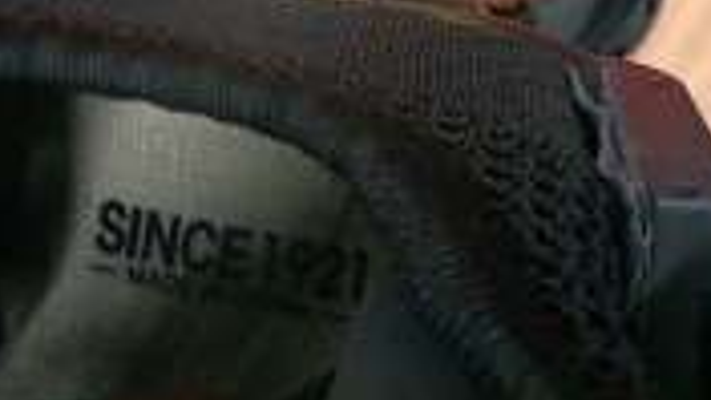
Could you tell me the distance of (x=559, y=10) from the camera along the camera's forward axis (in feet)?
1.296

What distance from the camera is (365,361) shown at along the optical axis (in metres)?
0.074

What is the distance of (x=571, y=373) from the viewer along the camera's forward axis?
0.067 metres

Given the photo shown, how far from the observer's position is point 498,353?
2.71 inches
